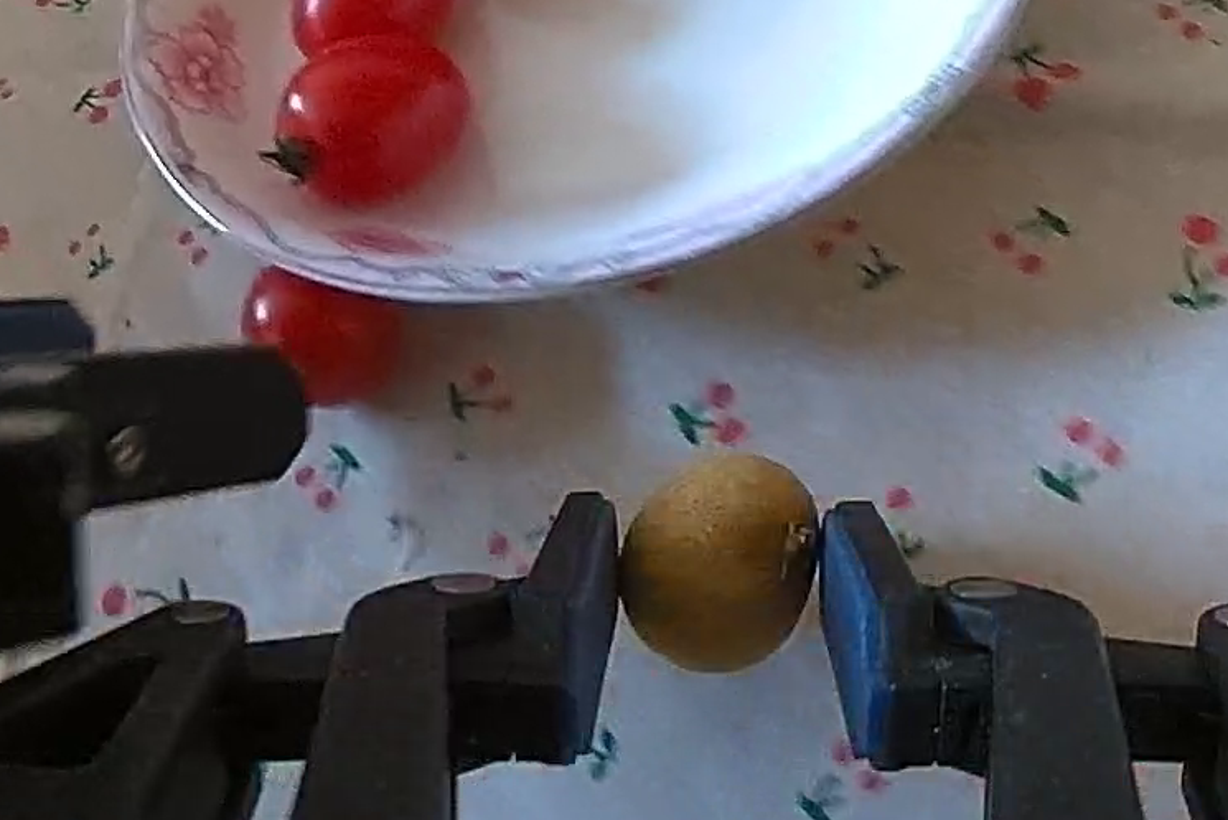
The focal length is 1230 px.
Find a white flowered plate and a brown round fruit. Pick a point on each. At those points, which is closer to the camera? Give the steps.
White flowered plate: pixel (678, 75), depth ≈ 23.3 cm
Brown round fruit: pixel (722, 543), depth ≈ 13.6 cm
Compare the depths: 13.6 < 23.3
Closer to the camera: brown round fruit
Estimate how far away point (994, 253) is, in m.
0.21
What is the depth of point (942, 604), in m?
0.11
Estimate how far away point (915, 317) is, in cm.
20.6
